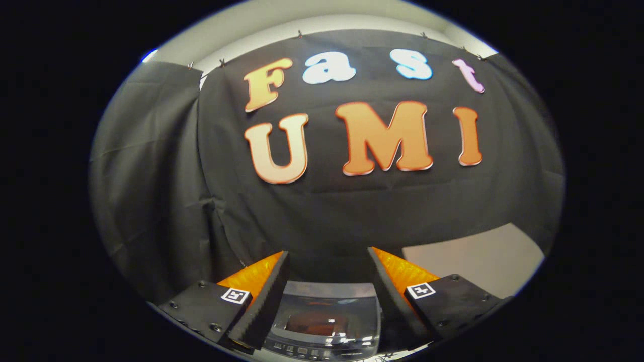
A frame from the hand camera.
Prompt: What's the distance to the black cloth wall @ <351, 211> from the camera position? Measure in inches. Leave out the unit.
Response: 24.8

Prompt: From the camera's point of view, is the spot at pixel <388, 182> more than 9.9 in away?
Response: Yes.

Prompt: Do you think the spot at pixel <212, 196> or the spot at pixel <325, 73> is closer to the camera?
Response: spot at pixel <325, 73>

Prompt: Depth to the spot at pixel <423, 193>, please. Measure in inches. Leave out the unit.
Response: 22.3

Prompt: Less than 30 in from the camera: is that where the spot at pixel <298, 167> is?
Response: Yes.

